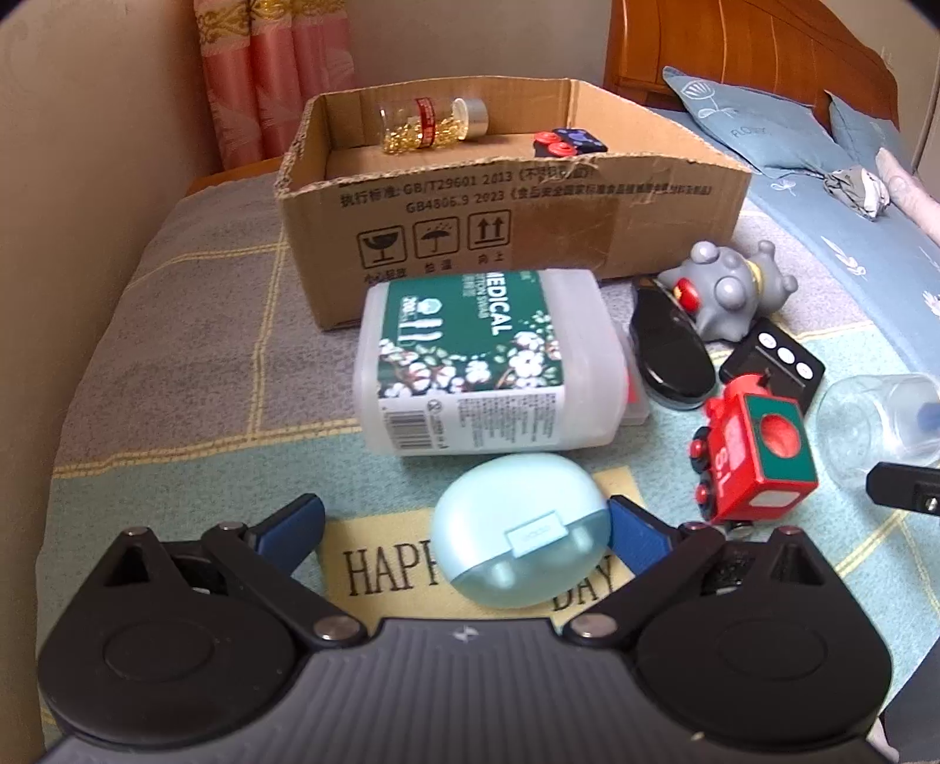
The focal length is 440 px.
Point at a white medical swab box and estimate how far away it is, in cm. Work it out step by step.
Pixel: (482, 365)
Edge pixels: (354, 371), (623, 356)
Size in pixels = √((623 - 354)² + (371 - 356)²) = 269 px
True size ≈ 8.1 cm
Distance = focal length × true size / size in pixels = 440 × 8.1 / 269 = 13.2 cm
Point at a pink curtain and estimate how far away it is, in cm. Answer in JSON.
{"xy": [277, 77], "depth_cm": 38.9}
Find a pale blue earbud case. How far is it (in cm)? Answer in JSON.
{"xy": [520, 529], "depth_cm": 12.7}
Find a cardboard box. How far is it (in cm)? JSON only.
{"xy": [500, 194], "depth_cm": 17.3}
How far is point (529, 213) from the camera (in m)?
0.184
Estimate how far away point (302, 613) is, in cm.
6.2
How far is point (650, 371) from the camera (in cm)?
18.1
